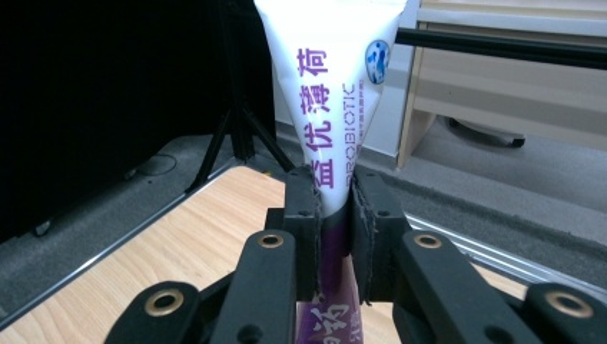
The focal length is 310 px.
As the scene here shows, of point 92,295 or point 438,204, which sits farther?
point 438,204

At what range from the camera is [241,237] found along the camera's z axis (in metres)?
0.45

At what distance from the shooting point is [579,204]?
1278 mm

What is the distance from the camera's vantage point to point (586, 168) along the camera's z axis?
1457 mm

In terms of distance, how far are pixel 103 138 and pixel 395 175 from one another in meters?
1.33

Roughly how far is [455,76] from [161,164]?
147.6cm

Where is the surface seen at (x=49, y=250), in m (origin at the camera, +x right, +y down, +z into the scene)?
(-1.019, 0.311, 1.242)

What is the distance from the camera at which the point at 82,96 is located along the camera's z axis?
3.995 feet

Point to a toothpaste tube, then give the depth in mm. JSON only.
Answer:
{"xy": [329, 108], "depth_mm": 82}

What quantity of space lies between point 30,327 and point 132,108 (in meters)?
1.24

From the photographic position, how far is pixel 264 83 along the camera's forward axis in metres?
1.48

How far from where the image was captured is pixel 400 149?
4.798ft

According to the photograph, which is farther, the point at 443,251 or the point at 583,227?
the point at 583,227

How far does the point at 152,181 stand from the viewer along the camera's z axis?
1.57 m

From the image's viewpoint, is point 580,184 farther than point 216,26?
Yes

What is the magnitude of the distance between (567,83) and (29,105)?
1.82 metres

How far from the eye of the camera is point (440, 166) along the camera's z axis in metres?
1.51

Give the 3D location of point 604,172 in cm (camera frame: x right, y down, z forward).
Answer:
(139.8, -0.1, 142.7)
